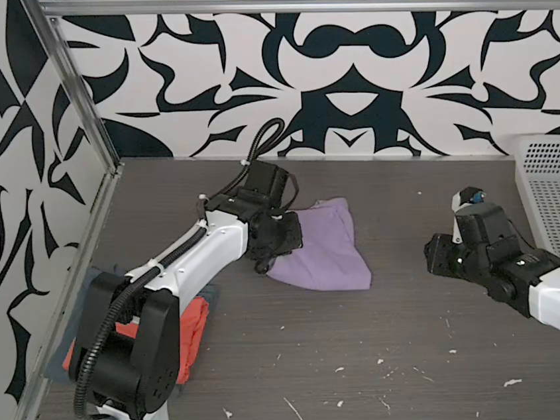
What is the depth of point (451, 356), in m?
0.918
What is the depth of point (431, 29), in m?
1.024
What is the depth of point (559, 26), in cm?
102.1
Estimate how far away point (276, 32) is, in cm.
102.7
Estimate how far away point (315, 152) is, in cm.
127.0
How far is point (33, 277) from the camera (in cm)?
96.3
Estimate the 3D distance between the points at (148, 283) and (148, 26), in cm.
69.1
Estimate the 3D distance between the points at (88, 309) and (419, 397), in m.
0.595
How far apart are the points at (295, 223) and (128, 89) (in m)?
0.559
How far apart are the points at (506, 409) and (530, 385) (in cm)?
6.0
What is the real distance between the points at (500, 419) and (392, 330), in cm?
23.5
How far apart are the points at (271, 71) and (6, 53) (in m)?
0.495
